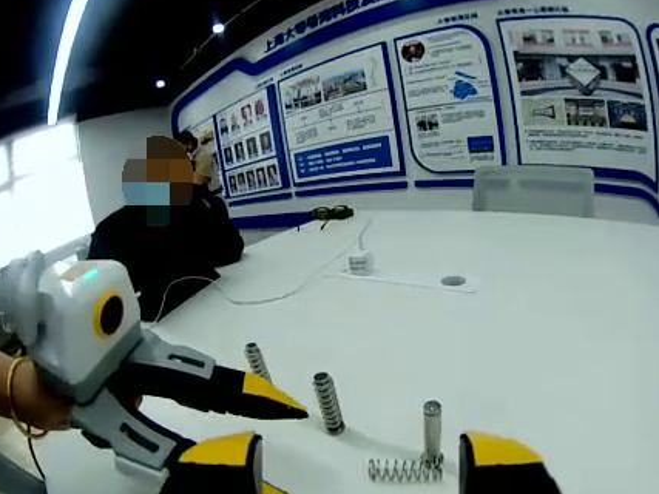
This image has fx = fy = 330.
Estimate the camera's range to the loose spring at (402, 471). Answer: Its depth is about 18 cm.
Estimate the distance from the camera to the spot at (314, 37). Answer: 245 cm.
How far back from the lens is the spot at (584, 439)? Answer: About 15 cm.
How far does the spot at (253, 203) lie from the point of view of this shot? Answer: About 364 cm from the camera.
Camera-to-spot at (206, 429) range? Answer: 26 cm or so.
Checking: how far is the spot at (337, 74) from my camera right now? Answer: It's about 244 cm away.
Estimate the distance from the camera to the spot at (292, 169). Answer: 309 cm.
